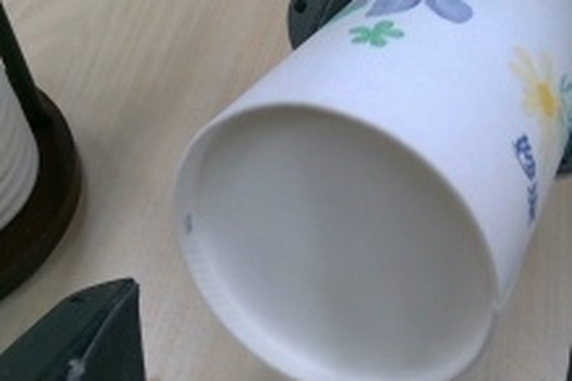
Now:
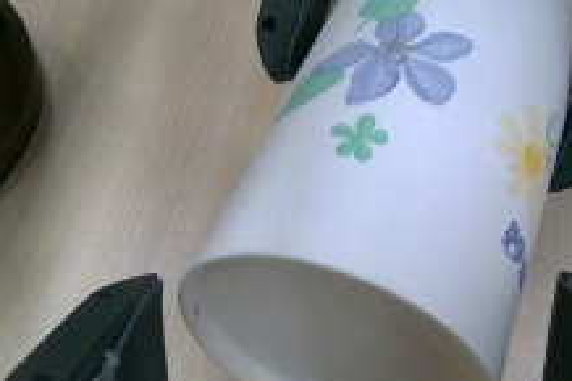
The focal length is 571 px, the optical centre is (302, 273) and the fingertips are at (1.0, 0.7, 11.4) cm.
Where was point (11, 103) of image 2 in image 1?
[55, 195]
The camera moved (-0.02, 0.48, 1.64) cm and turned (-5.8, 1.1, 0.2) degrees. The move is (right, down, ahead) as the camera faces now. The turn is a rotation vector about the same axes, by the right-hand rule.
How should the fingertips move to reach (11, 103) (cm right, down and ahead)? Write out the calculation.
Same point in image 1: (55, 195)
Lens distortion: small
Without the rotation = (55, 195) rotated by (5.8, -1.1, -0.2) degrees = (37, 135)
Shift in y = 135 - 103 = 32 px
Pixels from centre = 135 - 273 = -138 px
Depth = (focal length * move down - pixels from centre * move ahead) / shift = (571 * 0.48 - (-138) * 1.64) / 32 = (274.08 - (-226.32)) / 32 = 500.4 / 32 = 15.6 cm
Right of the camera = (x - centre x) * depth / focal length = (11 - 302) * 15.6 / 571 = -8.0 cm
Down from the camera = (y - centre y) * depth / focal length = (103 - 273) * 15.6 / 571 = -4.6 cm
From the fingertips = (right, down, depth) - fingertips = (-8.0, -4.6, 15.6) - (1.0, 0.7, 11.4) = (-9.0, -5.3, 4.2) cm
Between the fingers? no
